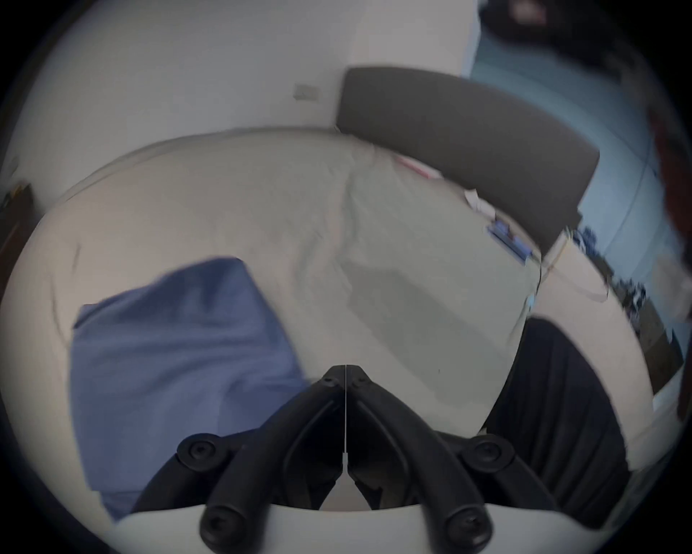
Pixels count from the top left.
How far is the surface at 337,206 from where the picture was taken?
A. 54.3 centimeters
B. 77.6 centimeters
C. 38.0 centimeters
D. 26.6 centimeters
C
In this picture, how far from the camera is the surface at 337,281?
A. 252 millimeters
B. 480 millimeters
A
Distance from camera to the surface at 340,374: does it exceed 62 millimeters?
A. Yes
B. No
A
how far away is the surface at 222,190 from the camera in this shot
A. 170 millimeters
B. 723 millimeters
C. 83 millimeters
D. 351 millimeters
D
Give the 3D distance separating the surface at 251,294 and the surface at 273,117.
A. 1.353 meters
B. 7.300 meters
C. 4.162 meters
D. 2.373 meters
A
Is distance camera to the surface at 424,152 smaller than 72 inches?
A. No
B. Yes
B
